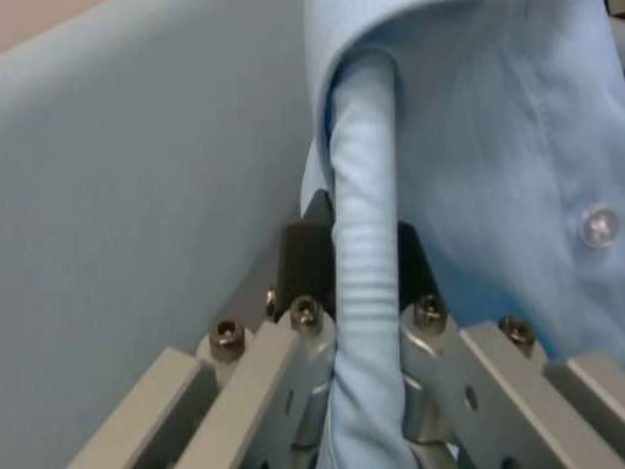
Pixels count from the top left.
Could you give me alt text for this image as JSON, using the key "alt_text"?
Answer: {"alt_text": "Close-up of a robotic gripper holding a fold of light blue buttoned fabric"}
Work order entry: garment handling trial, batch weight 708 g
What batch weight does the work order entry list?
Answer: The listed batch weight is 708 g.
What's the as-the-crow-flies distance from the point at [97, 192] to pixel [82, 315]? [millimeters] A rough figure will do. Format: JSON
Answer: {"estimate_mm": 117}
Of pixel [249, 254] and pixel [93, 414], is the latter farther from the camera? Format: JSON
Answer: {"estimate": false}
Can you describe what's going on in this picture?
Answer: A mechanical gripper with pale metal links and bolted joints has a fold of light blue fabric between its jaws. The cloth hangs in a narrow, wrinkled strip, and more of it spreads out on the right, where a button is visible. A plain greyish surface fills the left side.
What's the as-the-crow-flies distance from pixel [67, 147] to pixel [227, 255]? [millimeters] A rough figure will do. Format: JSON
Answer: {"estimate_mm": 274}
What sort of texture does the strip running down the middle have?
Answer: Wrinkled, with small creases
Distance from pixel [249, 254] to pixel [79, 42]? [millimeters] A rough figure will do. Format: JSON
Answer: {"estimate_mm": 357}
